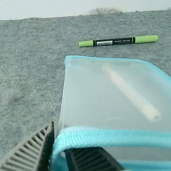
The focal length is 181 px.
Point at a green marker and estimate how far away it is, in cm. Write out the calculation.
Location: (119, 40)
Endpoints: (78, 44), (158, 38)
Size in the image = √((158 − 78)² + (44 − 38)²) = 80 px
Real size ≈ 14.2 cm
Distance = focal length × real size / size in the image = 181 × 14.2 / 80 = 32.1 cm
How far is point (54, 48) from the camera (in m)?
0.333
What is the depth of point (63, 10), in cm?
39.9
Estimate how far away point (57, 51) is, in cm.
32.6
